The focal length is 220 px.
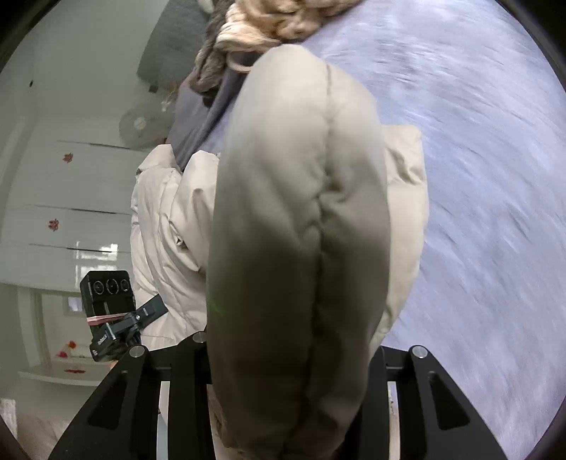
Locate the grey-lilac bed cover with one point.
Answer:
(487, 184)

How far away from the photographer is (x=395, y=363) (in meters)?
0.06

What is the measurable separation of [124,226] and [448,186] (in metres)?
2.18

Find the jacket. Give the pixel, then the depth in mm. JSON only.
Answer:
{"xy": [301, 212], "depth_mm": 53}

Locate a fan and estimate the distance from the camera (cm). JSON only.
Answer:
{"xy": [138, 124], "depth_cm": 158.9}

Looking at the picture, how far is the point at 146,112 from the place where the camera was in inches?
60.41

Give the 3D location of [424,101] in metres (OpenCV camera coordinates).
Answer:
(0.140, -0.132, 0.140)

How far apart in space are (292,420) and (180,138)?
1089 mm

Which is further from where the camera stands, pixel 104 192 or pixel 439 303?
pixel 104 192

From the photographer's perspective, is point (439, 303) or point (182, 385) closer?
point (182, 385)

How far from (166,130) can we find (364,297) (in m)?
2.48

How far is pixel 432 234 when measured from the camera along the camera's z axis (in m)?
0.13

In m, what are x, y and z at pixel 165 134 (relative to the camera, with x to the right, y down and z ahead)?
(-1.217, -1.140, 1.921)

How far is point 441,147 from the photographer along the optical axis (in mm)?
122

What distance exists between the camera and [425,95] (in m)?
0.14

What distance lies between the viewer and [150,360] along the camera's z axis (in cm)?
6.4

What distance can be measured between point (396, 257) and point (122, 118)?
233.7cm

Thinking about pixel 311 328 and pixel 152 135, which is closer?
pixel 311 328

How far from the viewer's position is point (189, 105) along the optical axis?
92.9 centimetres

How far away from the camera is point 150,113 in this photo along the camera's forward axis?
157.1cm
